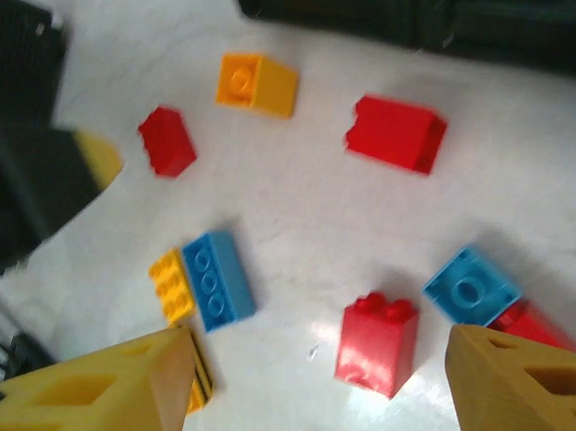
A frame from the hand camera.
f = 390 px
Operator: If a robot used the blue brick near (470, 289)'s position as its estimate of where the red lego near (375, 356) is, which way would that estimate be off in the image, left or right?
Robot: right
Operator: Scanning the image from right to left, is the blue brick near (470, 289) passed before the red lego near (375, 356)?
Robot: yes
